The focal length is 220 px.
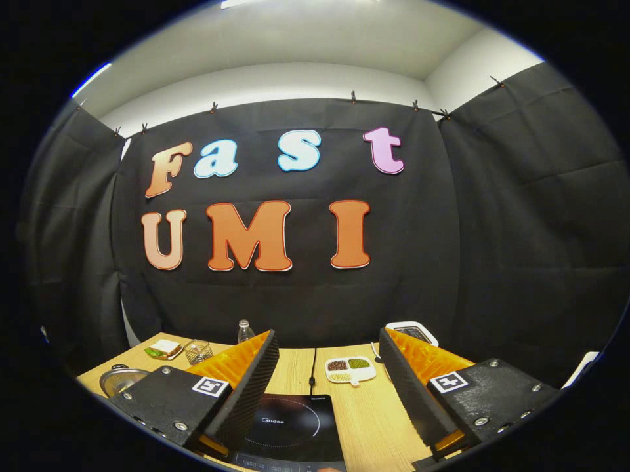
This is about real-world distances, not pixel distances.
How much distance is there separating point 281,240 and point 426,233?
62.8 cm

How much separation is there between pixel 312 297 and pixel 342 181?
1.816 feet

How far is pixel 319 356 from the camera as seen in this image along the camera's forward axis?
0.64 m

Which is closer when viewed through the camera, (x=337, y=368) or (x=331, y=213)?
(x=337, y=368)

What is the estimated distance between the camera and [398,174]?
85.9cm

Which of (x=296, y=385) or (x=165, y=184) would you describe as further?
(x=165, y=184)

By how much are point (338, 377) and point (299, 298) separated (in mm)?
396

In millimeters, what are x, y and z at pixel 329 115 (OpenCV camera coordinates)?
(62, -679, 871)

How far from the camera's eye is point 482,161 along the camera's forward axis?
2.300 ft

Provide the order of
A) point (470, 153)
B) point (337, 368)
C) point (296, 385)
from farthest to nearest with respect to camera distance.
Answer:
point (470, 153)
point (337, 368)
point (296, 385)

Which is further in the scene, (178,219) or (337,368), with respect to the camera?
(178,219)

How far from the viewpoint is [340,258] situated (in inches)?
32.20

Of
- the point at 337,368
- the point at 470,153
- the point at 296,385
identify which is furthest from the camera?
the point at 470,153

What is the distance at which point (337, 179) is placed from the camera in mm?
834

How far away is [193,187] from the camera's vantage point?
81.8 centimetres

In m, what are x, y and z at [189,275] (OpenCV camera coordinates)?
(-0.557, 0.191, 0.795)

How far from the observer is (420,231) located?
2.773 feet

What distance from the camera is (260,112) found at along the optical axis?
0.86 m

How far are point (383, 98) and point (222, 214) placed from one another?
3.680ft

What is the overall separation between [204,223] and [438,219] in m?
1.05

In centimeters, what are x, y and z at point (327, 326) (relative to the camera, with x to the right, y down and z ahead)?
(5.1, 43.1, 80.1)

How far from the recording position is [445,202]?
856mm

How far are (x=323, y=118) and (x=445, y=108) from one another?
825mm
